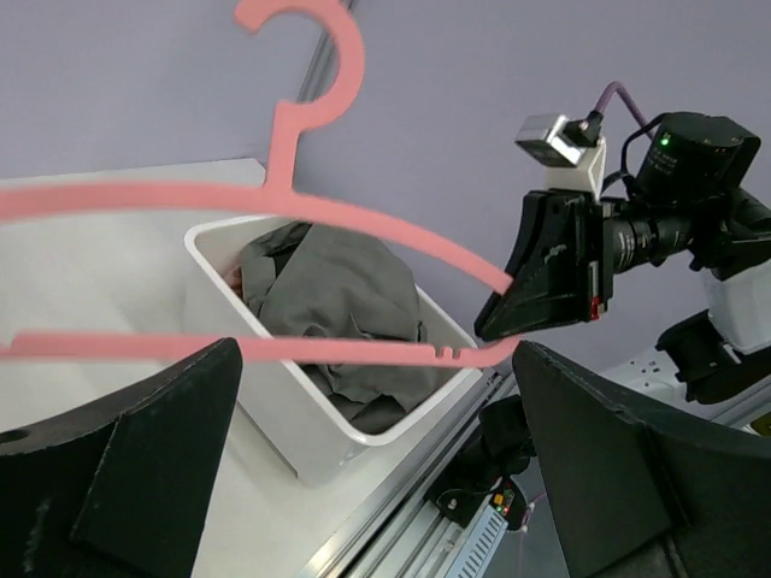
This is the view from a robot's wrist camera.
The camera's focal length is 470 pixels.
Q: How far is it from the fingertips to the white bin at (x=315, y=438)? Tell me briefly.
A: Something like 389 mm.
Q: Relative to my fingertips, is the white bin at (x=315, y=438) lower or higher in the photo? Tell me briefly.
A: In the photo, the white bin at (x=315, y=438) appears lower than the fingertips.
